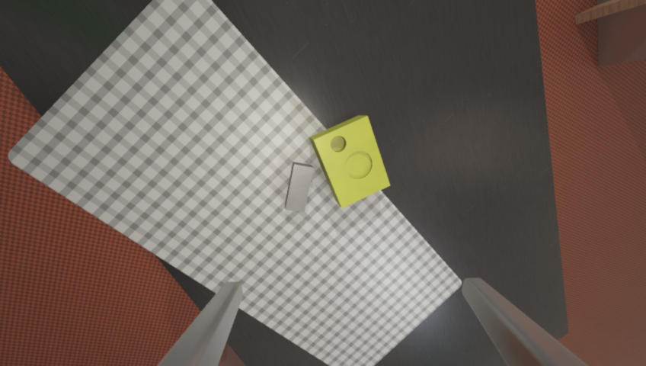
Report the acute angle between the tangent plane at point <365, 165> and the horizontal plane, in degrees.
0 degrees
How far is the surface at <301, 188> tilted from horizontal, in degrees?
0 degrees
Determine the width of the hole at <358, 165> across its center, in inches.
1.4 inches
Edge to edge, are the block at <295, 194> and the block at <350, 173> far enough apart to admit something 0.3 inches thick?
Yes
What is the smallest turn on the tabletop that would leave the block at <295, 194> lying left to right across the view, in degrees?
77 degrees
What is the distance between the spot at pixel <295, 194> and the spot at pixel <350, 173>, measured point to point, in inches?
3.0 inches
